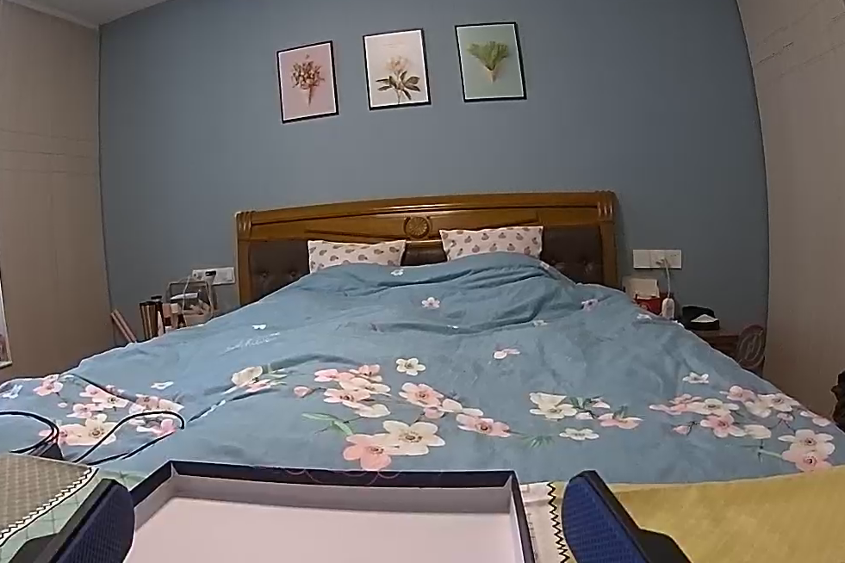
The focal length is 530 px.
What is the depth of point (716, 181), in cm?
199.7
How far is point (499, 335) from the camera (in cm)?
141.2
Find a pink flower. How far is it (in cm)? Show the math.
Location: (469, 422)
Endpoints: (457, 418), (509, 430)
Apparent size = √((509 - 457)² + (430 - 418)²) = 53 px
Real size ≈ 8.3 cm
Depth = focal length · real size / apparent size = 530 · 8.3 / 53 = 83.0 cm
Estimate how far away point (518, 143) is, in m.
2.240
